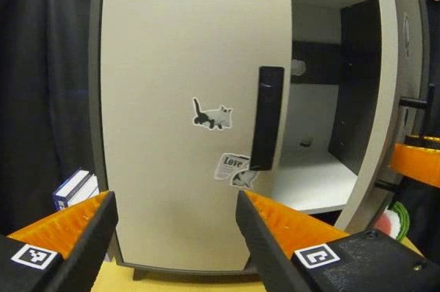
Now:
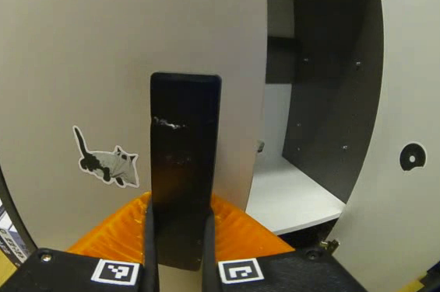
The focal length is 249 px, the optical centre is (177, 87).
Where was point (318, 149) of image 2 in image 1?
[356, 147]
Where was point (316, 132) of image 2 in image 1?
[357, 128]
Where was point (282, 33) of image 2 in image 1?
[332, 40]
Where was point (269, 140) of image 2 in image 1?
[318, 136]
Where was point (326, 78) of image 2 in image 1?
[366, 80]
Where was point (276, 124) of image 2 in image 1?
[324, 121]
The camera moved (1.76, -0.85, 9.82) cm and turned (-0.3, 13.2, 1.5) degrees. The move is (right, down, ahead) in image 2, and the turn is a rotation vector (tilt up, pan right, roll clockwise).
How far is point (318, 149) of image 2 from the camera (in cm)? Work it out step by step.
Match in image 1: (356, 147)
Lens distortion: too large to triangulate
Depth by eye ≈ 44.1 cm
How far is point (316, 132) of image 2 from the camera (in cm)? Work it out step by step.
Match in image 1: (357, 128)
Lens distortion: too large to triangulate
Depth by eye ≈ 45.3 cm
